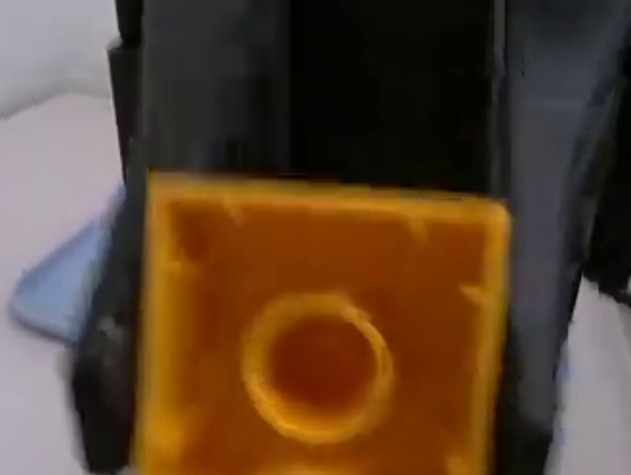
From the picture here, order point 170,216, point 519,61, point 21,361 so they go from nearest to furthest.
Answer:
point 170,216
point 519,61
point 21,361

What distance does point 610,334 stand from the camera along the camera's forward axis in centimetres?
71.6

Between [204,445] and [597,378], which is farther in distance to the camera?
[597,378]

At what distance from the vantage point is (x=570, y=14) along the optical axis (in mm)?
101

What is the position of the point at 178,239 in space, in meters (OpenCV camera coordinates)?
(-0.014, 0.000, 0.075)

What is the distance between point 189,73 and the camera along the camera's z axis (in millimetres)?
97

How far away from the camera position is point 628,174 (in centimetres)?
14.7

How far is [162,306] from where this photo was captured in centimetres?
7.2

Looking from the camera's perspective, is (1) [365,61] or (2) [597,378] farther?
(2) [597,378]

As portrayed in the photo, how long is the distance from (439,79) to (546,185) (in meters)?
0.05

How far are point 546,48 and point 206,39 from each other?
0.146 ft

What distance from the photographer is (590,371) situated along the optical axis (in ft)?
2.10

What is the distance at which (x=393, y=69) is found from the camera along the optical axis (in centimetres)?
12.8

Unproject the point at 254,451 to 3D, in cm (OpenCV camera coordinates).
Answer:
(-0.7, 2.3, 7.9)

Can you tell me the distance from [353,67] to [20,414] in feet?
1.22

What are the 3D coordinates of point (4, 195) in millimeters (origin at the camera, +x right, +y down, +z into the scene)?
(-263, -35, 650)

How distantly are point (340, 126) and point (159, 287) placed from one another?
68mm

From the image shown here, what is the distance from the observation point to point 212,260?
7.7cm

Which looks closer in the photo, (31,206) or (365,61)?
(365,61)

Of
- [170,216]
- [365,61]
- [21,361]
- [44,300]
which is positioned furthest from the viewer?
[44,300]

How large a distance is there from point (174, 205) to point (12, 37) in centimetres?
78.5

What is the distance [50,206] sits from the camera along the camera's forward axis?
0.65 meters

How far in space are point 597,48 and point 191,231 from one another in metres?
0.06
